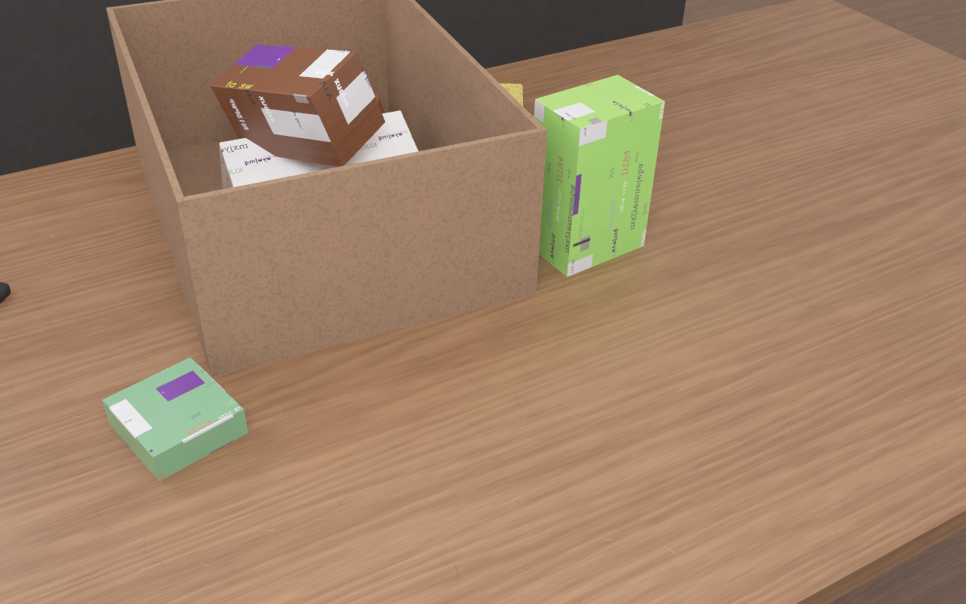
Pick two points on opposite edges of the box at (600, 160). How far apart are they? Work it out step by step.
Real span ~ 17.1 cm
Edge pixels: (598, 80), (604, 261)
Span in pixels = sqrt((604 - 598)**2 + (261 - 80)**2) = 181 px
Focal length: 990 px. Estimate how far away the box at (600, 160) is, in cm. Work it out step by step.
Depth = focal length * real span / span in pixels = 990 * 17.1 / 181 = 93.5 cm
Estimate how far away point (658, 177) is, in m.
1.09
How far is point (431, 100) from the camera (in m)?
1.04
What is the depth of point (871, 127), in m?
1.20
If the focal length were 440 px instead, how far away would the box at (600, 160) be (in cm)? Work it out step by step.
Depth = focal length * real span / span in pixels = 440 * 17.1 / 181 = 41.6 cm
